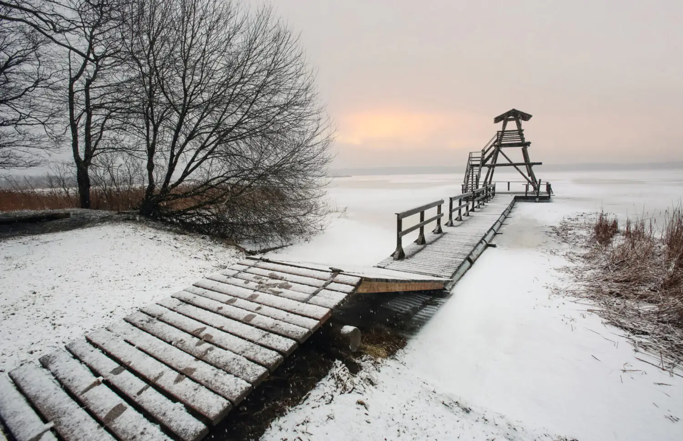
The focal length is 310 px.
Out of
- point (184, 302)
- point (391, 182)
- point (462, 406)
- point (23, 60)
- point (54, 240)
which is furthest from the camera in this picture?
point (391, 182)

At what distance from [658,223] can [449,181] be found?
4884cm

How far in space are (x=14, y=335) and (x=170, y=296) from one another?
1590 millimetres

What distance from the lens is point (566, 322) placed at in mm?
4215

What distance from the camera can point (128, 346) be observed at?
8.78ft

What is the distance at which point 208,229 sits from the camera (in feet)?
29.8

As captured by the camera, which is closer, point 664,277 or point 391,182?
point 664,277

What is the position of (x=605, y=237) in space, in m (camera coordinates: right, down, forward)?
(7.20, 0.46, 8.33)

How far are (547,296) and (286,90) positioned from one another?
8.02 m

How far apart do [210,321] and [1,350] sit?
2137 millimetres

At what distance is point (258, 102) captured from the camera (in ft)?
28.1

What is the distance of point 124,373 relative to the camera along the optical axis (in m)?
2.34

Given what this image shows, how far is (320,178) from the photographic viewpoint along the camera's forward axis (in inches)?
389

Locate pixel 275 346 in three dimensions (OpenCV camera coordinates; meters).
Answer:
(-0.55, 1.05, 2.56)

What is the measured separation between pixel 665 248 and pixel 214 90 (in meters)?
10.6

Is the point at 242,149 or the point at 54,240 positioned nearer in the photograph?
the point at 54,240

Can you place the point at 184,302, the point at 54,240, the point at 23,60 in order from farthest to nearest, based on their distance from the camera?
the point at 23,60 → the point at 54,240 → the point at 184,302

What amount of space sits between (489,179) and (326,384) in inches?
834

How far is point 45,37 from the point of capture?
7500 mm

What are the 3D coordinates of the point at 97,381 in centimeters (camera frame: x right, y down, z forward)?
(-180, 119, 226)

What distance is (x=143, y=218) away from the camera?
8.43m

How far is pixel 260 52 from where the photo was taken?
28.1 feet
